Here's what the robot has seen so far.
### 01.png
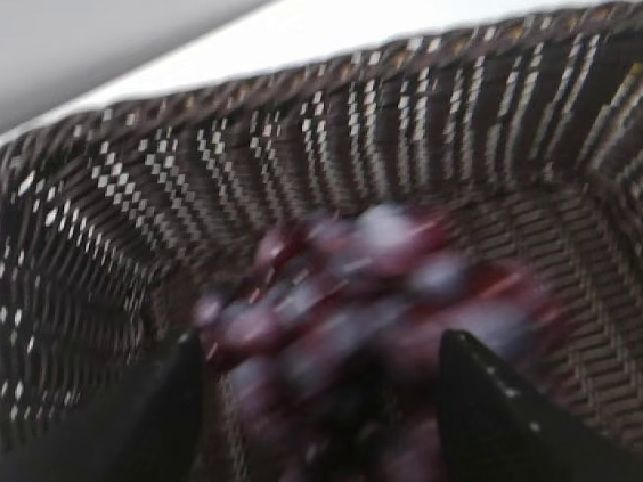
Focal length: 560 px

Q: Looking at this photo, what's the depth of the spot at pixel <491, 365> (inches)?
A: 4.0
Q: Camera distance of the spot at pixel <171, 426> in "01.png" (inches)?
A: 3.9
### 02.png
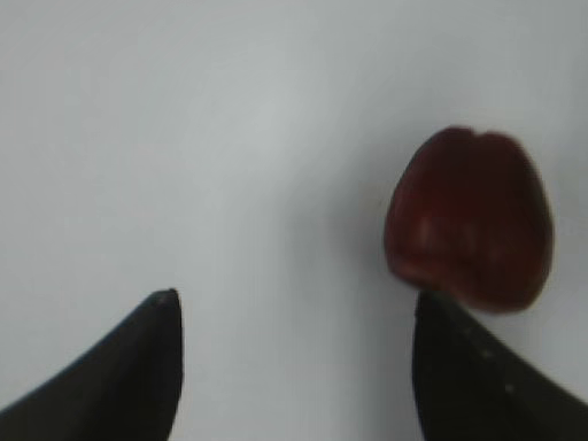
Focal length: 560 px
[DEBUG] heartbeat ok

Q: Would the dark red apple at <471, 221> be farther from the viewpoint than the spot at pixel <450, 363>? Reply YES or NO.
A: YES
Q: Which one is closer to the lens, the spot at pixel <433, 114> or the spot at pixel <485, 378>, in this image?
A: spot at pixel <485, 378>
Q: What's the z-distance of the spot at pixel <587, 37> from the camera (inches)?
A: 10.9
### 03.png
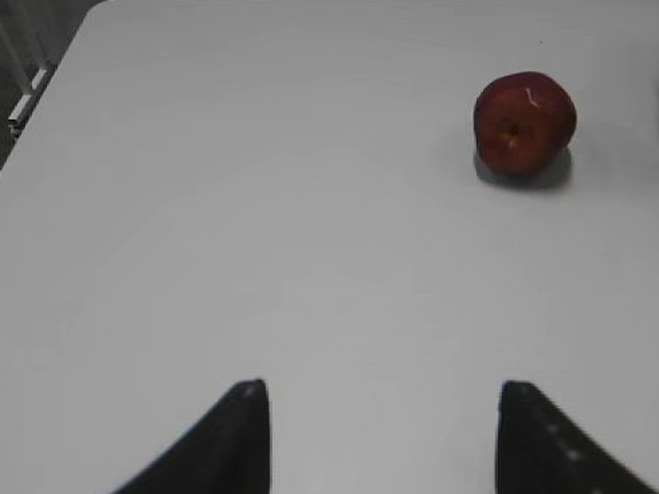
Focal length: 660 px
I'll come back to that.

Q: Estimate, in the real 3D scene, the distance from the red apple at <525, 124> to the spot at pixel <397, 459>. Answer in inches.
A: 9.6
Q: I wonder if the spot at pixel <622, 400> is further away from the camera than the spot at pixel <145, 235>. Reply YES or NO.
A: NO
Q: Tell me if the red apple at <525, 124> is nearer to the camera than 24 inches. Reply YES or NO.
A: YES
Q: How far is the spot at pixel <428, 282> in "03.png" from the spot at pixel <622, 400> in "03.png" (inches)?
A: 5.3
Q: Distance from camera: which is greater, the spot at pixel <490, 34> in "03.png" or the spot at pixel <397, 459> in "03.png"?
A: spot at pixel <490, 34> in "03.png"
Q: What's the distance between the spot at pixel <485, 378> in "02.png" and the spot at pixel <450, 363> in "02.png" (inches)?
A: 0.6
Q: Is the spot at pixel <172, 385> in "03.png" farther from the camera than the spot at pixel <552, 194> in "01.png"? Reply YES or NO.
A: YES
